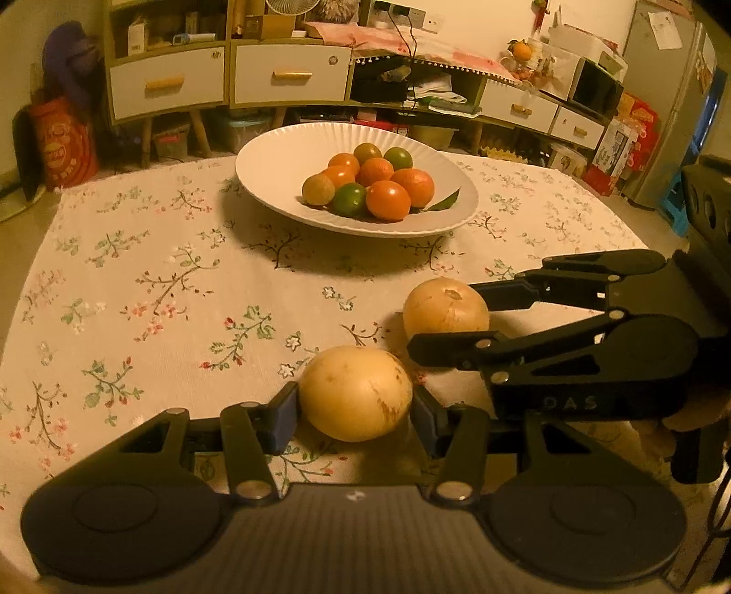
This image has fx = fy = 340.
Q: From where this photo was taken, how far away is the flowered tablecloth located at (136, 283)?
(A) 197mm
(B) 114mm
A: A
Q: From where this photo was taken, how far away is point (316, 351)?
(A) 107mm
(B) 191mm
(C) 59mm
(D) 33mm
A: B
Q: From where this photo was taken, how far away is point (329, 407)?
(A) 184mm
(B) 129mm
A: B
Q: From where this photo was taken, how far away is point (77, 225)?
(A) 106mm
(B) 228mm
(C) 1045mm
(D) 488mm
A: B
